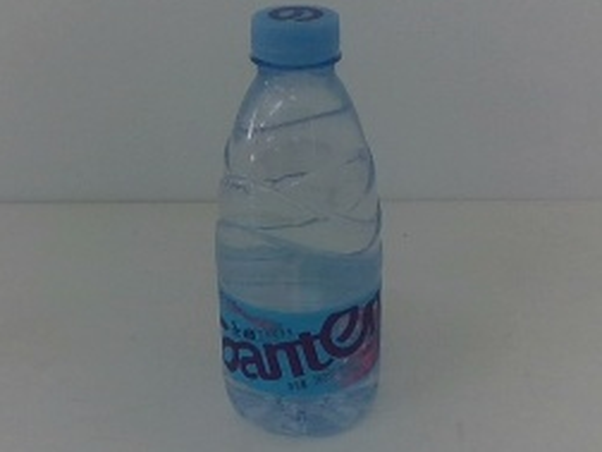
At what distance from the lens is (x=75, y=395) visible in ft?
1.529

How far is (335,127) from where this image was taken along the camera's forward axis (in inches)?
15.82

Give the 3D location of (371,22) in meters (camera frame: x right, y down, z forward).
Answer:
(0.039, -0.112, 0.606)

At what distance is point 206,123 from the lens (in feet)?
2.076

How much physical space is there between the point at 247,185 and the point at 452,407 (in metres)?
0.138

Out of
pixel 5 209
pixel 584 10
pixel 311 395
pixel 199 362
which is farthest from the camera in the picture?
pixel 5 209

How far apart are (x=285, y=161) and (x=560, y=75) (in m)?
0.275

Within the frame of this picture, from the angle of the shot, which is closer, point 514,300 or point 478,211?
point 514,300

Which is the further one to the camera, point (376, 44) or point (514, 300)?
point (376, 44)

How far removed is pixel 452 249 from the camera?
60.2cm

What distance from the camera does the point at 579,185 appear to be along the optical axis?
65.1 cm

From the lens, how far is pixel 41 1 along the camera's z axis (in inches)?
23.67

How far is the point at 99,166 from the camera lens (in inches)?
25.42

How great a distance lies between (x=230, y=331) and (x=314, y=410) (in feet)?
0.151

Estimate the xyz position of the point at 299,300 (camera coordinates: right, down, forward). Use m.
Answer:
(0.000, 0.028, 0.408)

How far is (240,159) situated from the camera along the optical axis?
407 millimetres

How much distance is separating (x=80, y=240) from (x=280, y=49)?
0.872 ft

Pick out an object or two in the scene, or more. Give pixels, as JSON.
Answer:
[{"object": "water bottle", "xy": [302, 226]}]
